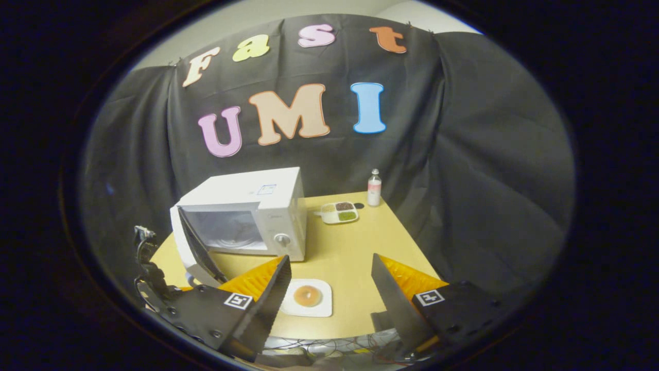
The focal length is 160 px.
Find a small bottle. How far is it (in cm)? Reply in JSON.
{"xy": [374, 188], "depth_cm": 73.2}
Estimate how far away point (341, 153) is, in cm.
79.9
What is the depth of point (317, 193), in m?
0.885
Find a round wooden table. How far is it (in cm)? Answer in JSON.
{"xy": [360, 247], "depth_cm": 54.4}
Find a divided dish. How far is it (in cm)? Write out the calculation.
Location: (339, 212)
Opposite edges: (317, 215), (356, 210)
Apparent span = √((356 - 317)² + (215 - 210)²) = 39 px
Real span ≈ 18.5 cm
Depth = focal length × real span / apparent span = 160 × 18.5 / 39 = 75.9 cm
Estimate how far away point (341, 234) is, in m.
0.621
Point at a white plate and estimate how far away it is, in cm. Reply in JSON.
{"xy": [321, 310], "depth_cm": 31.8}
